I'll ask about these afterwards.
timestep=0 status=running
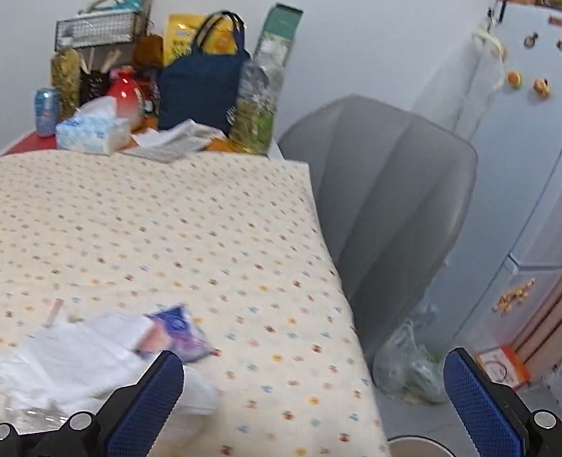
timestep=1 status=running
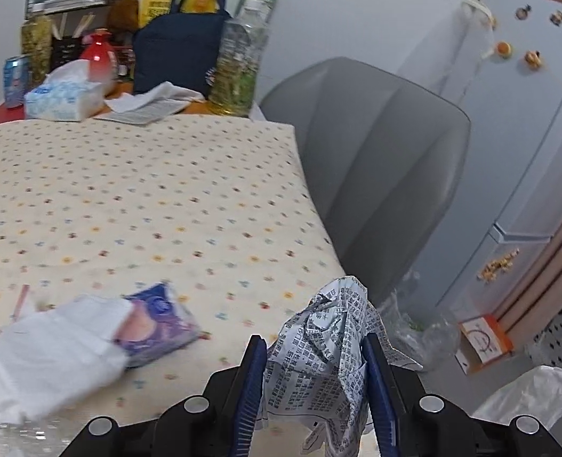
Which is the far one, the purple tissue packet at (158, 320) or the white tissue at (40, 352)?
the purple tissue packet

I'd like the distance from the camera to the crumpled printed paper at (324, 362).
10.2 cm

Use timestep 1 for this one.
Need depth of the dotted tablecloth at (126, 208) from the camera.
32.1 cm

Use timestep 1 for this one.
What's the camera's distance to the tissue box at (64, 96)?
43.2 cm

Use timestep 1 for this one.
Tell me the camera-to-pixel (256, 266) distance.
29.7 cm

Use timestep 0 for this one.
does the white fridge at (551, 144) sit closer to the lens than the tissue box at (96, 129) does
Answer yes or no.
no

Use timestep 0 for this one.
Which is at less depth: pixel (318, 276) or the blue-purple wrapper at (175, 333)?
the blue-purple wrapper at (175, 333)

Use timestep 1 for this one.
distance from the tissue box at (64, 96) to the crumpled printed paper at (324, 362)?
57.3 cm

